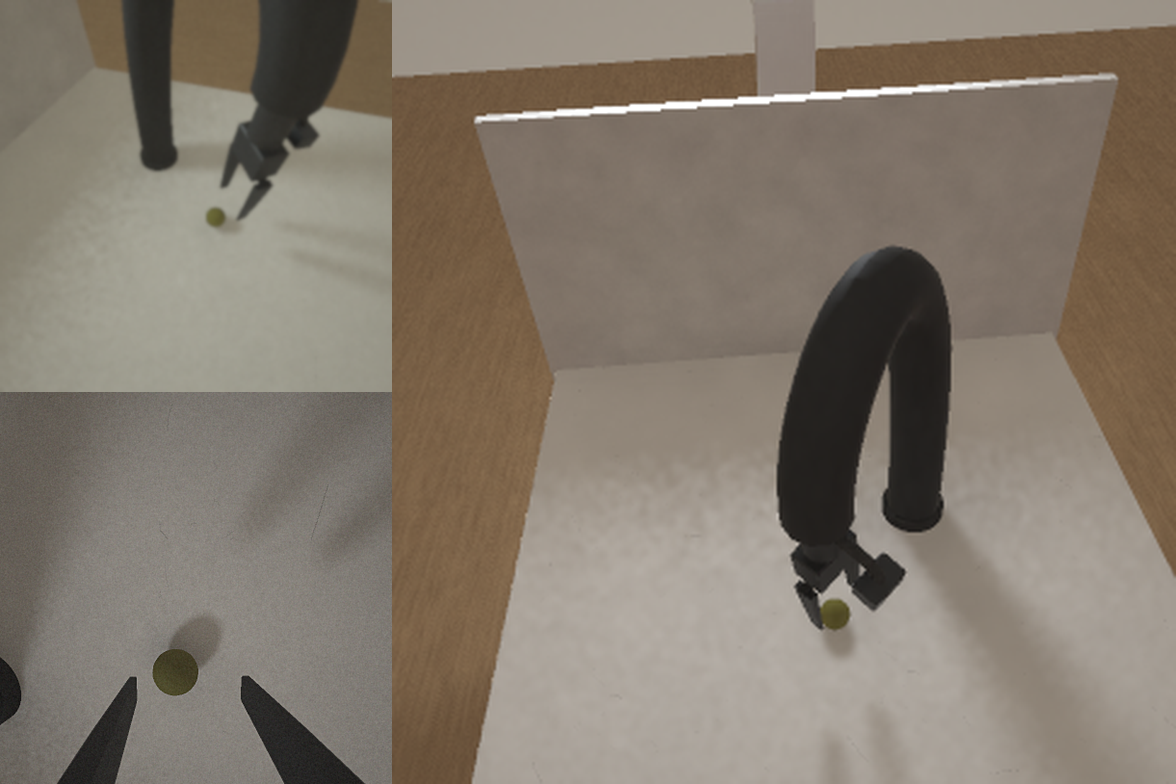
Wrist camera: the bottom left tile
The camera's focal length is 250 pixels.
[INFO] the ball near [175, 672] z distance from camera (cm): 20
